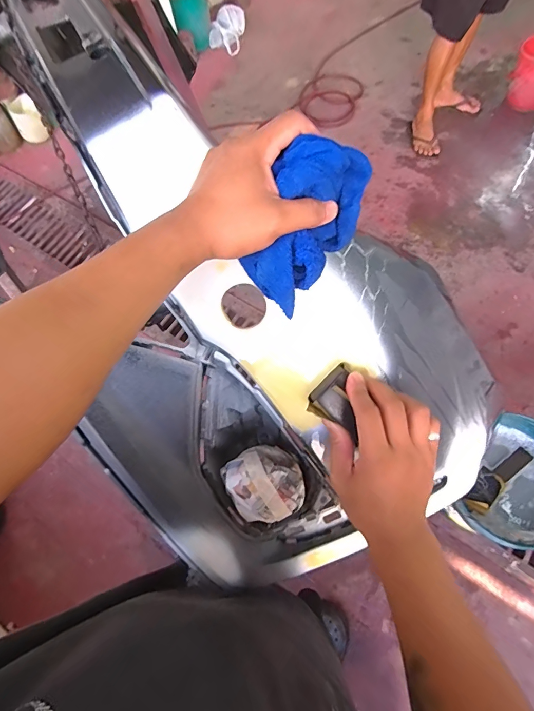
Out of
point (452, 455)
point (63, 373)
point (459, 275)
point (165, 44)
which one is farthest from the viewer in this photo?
point (459, 275)

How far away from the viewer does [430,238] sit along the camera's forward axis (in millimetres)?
1707

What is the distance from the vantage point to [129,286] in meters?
0.288

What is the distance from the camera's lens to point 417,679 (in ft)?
0.976

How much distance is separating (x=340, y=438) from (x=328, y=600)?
3.289 ft

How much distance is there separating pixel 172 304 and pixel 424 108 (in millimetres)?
2118

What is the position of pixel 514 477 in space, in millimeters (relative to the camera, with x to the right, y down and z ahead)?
(645, 319, 1022)

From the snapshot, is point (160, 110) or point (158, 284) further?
point (160, 110)

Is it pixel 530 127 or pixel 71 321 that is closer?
pixel 71 321

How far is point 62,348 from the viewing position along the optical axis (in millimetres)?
258

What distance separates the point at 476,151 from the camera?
1.984 metres

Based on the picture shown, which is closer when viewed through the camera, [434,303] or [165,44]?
[434,303]

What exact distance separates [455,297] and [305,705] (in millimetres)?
1517

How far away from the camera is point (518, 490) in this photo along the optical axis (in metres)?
1.004

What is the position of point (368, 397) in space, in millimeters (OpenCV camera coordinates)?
(95, 40, 367)

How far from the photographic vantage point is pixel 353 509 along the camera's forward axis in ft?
1.188

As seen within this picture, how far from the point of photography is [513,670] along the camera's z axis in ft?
3.465

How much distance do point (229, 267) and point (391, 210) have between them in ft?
5.400

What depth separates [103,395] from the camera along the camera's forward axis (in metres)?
0.404

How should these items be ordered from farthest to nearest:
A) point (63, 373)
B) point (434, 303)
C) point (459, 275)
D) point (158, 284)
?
point (459, 275)
point (434, 303)
point (158, 284)
point (63, 373)

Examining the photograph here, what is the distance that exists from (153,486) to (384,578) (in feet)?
0.841

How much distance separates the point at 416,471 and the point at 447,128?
7.406 feet

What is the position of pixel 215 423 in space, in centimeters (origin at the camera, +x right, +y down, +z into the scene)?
(-5.9, 7.9, 45.5)
